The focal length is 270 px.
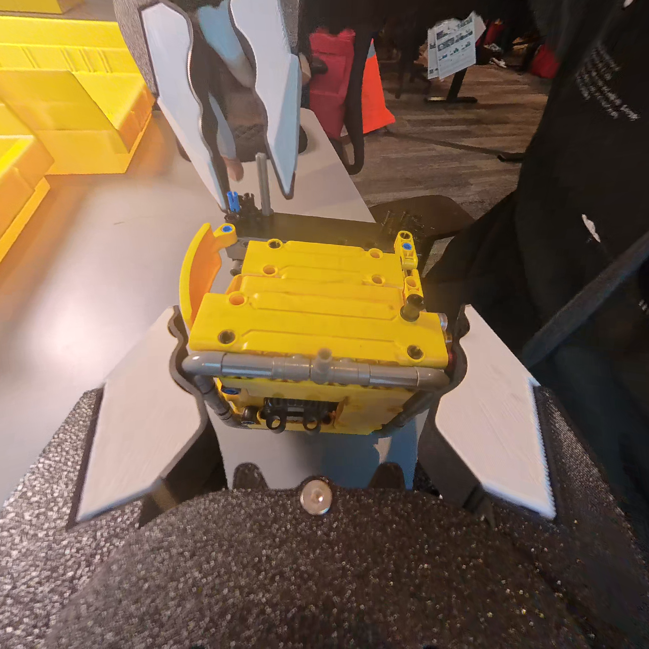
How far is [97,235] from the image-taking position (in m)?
0.278

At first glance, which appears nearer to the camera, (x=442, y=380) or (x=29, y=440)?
(x=442, y=380)

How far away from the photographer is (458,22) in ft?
6.957

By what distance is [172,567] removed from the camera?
0.142 feet

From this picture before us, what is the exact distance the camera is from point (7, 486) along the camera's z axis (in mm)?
154

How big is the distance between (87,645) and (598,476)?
9.5cm

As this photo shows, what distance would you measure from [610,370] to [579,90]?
17.8 centimetres

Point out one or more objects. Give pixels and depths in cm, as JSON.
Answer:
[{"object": "yellow brick-built model", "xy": [312, 316], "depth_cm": 9.9}, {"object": "blue pin", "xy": [231, 200], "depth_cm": 13.5}, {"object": "upright grey axle", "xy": [262, 182], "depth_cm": 13.0}, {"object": "grey table", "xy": [70, 281], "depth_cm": 24.3}]

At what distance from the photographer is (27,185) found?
0.859ft

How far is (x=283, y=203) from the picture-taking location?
0.329 m

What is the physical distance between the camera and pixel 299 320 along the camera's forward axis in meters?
0.098

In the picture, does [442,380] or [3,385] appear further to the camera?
[3,385]

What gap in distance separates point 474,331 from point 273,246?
93mm

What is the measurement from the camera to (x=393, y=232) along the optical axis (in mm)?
143

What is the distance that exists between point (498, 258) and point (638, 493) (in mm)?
169

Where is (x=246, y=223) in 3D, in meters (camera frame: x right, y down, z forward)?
(-0.039, -0.051, 0.137)

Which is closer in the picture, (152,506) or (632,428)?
(152,506)

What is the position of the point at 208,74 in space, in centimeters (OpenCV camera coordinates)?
(-6.8, -14.7, 16.0)
